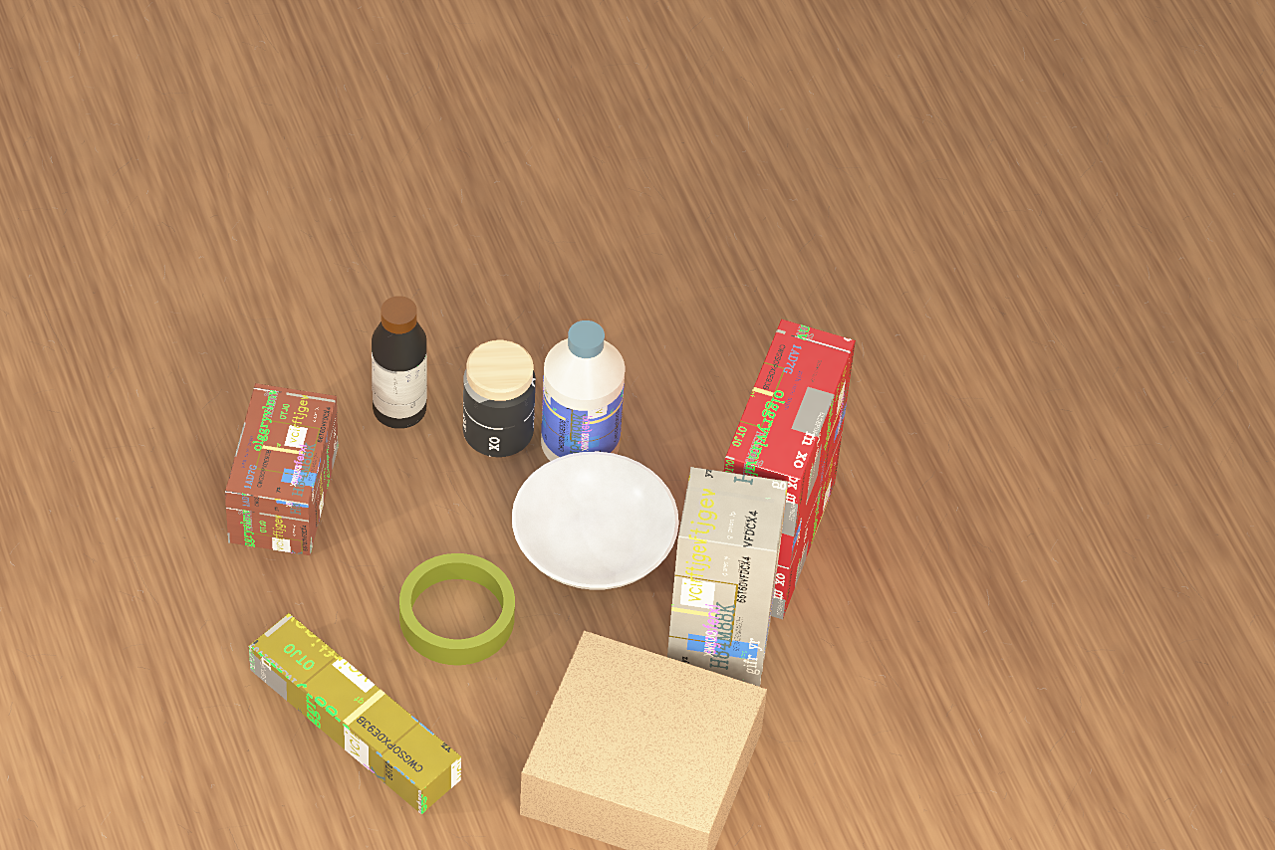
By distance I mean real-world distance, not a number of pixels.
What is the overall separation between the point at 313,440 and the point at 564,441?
0.213m

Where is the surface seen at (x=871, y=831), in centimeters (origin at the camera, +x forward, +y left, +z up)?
(316.3, -18.6, -32.5)

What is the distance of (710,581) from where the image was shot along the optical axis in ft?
10.245

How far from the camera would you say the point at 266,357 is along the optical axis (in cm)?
342.0

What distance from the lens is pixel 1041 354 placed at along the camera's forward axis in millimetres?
3460

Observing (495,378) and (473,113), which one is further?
(473,113)

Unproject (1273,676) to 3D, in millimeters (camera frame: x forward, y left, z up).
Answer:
(3269, -525, -208)

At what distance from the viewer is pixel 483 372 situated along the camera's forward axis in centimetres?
330.1

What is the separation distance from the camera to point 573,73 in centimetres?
363.1

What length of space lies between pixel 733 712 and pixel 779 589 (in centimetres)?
14.3

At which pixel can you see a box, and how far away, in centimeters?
(726,572), 311.0 centimeters

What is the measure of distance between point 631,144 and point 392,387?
1.274ft

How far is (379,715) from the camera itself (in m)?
3.164

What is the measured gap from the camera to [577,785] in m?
3.100

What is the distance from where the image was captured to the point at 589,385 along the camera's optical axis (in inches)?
128.96

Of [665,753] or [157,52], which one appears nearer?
[665,753]

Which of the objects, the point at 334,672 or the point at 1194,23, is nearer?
the point at 334,672

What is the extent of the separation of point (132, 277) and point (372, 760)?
21.74 inches

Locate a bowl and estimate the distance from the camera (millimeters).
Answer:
(595, 520), 3328 millimeters
